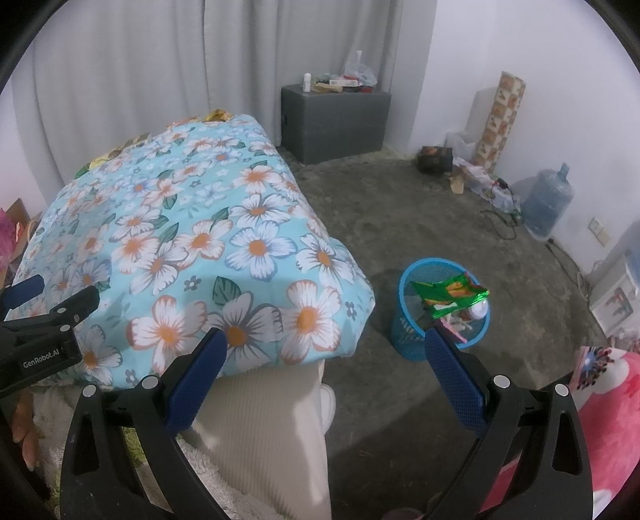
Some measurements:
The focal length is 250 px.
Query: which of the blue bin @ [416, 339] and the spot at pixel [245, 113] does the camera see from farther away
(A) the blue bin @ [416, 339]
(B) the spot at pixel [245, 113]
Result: B
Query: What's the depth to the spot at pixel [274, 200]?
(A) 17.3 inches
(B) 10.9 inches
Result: B
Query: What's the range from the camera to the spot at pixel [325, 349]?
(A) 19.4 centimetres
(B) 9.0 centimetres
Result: A
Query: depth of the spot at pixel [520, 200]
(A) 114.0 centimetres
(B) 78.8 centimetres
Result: A
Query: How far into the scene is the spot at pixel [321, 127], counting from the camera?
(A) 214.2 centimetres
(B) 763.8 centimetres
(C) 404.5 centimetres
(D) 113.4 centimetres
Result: D
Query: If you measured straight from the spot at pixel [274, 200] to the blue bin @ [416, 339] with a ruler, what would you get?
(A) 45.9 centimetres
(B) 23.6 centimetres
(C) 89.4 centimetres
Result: A
